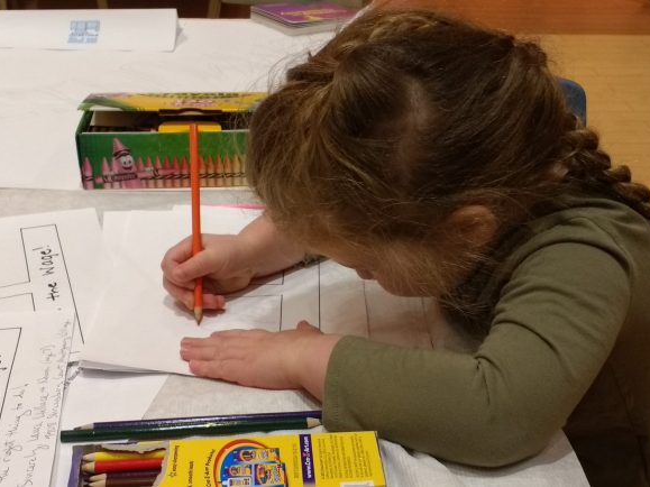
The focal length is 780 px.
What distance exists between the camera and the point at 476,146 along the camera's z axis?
0.55 m

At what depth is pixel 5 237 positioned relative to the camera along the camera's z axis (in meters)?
0.81

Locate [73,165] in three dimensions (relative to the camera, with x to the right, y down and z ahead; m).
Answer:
(-0.30, -0.09, 0.95)

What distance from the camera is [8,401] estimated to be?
585 mm

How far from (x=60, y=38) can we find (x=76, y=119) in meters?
0.30

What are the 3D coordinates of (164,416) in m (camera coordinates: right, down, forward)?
(-0.12, 0.13, 0.58)

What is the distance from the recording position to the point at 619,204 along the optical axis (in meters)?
0.63

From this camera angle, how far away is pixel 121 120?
90 centimetres

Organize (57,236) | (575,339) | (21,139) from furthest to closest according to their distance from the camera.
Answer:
(21,139)
(57,236)
(575,339)

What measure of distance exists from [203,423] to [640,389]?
41 cm

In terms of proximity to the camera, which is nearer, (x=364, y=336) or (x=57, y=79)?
(x=364, y=336)

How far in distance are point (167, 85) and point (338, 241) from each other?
24.3 inches

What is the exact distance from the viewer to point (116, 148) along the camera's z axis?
0.88m

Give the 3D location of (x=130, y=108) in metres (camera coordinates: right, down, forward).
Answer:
(-0.21, -0.15, 0.87)

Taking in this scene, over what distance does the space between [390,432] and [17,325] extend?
0.33 meters

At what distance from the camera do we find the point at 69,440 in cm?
55

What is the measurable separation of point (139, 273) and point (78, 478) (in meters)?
0.29

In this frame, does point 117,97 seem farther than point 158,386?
Yes

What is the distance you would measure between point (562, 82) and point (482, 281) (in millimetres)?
189

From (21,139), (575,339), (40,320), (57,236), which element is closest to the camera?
(575,339)

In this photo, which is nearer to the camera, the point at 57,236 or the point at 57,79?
the point at 57,236

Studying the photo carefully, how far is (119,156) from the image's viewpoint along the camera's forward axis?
2.90ft

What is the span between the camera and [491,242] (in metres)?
0.63
